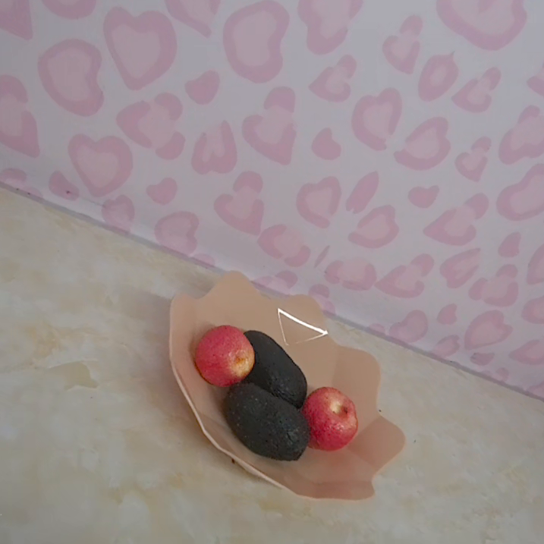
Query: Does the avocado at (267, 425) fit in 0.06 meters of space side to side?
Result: yes
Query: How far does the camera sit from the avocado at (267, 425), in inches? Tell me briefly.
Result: Along the camera's viewing axis, the avocado at (267, 425) is 17.7 inches out.
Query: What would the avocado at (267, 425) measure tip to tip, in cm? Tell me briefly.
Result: The real-world length of the avocado at (267, 425) comes to approximately 8.1 centimeters.
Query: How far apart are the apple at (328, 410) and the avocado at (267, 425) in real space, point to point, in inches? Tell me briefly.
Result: Taking depth into account, the apple at (328, 410) and the avocado at (267, 425) are 2.5 inches apart.
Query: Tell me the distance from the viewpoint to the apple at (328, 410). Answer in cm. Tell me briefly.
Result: The z-distance from the camera to the apple at (328, 410) is 47.5 centimeters.
